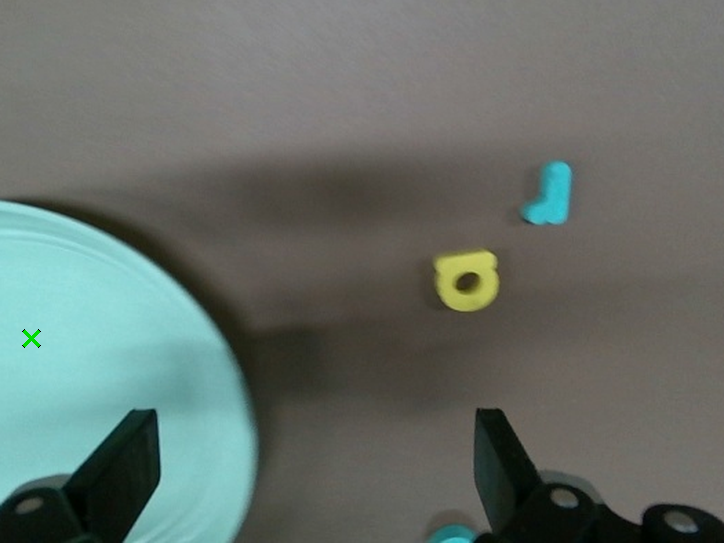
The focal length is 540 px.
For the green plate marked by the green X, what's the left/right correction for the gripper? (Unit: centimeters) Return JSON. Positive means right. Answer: {"right_cm": -12.3}
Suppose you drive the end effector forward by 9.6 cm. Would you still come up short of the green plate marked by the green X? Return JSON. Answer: {"result": false}
